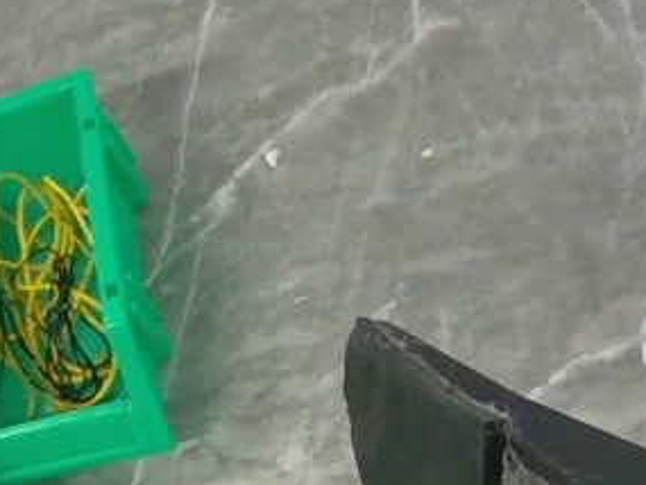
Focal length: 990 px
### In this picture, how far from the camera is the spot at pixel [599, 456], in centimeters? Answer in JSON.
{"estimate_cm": 9.7}

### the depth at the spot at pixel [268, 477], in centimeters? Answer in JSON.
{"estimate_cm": 44.6}

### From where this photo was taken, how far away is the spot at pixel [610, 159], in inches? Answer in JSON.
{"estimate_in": 19.1}

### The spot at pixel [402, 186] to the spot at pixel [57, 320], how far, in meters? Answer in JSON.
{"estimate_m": 0.182}

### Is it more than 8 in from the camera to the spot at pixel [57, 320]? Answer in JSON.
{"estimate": true}

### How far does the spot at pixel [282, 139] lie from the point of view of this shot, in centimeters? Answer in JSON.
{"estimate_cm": 52.2}

